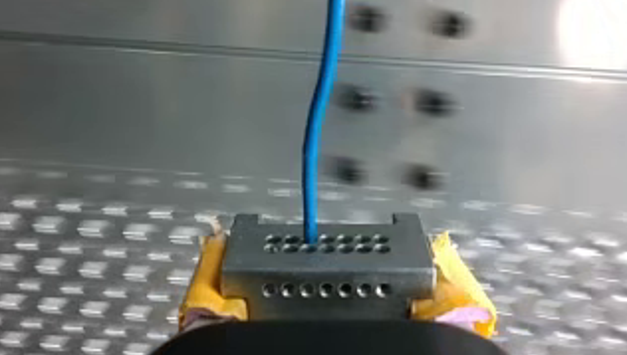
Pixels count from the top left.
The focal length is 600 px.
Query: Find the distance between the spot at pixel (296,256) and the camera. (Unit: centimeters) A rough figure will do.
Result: The camera is 12 cm from the spot at pixel (296,256).
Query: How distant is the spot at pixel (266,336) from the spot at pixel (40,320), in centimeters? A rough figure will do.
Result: Estimated: 23 cm.
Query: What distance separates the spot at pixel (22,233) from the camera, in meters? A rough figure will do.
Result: I'd say 0.26 m.
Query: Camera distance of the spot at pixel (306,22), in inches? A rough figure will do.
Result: Depth: 9 in.
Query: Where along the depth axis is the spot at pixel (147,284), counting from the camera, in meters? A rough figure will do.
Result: Estimated at 0.27 m.
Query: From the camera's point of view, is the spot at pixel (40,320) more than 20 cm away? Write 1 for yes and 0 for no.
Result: 1
